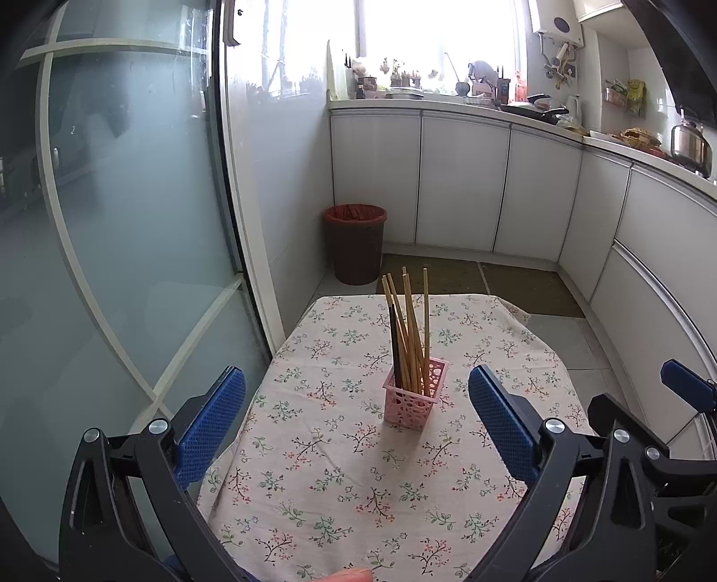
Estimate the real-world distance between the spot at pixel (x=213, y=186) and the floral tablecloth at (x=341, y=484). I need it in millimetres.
roughly 464 millimetres

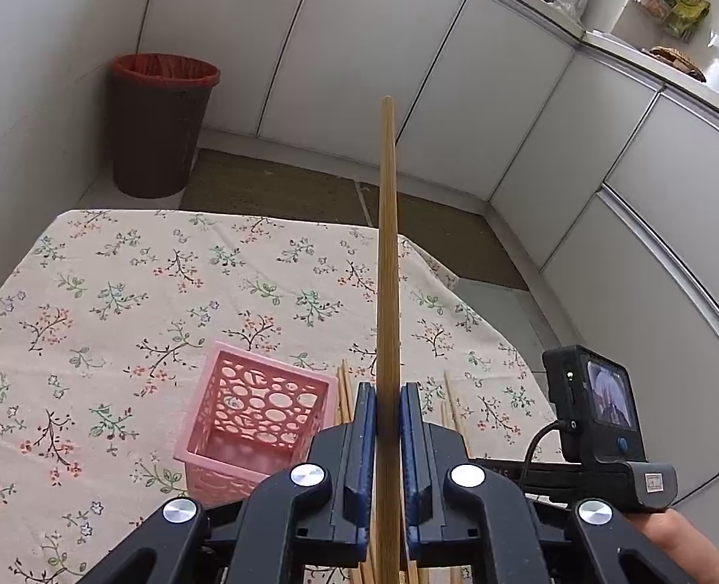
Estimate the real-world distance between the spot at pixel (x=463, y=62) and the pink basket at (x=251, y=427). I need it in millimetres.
roughly 1109 millimetres

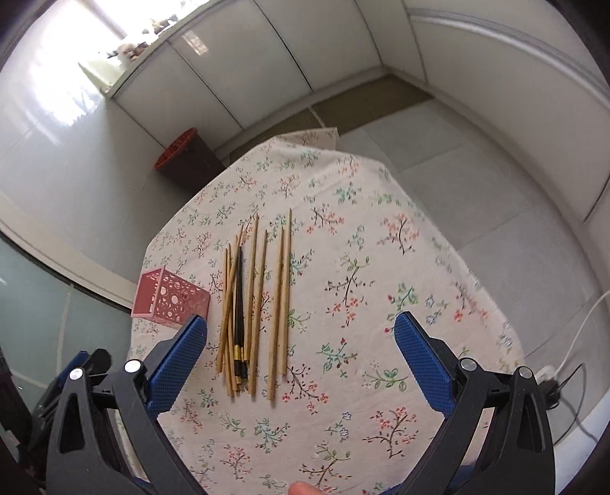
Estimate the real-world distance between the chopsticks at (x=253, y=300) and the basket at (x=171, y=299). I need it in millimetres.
roughly 118 millimetres

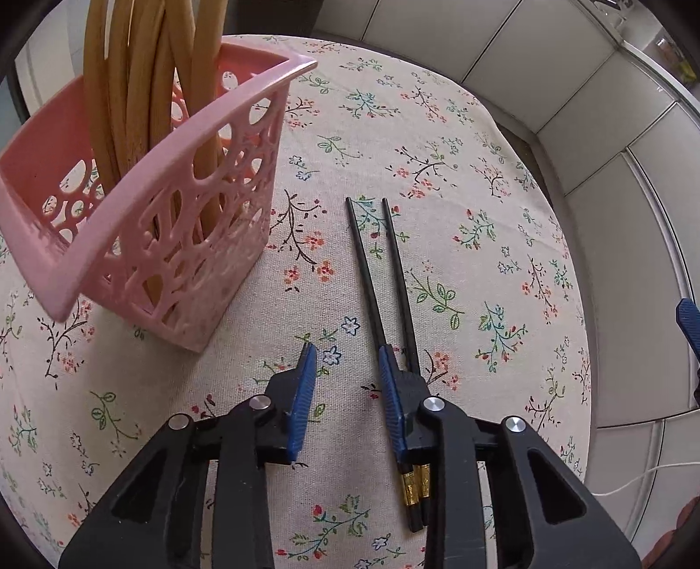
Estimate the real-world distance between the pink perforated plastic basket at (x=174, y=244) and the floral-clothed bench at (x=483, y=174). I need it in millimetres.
roughly 260 millimetres

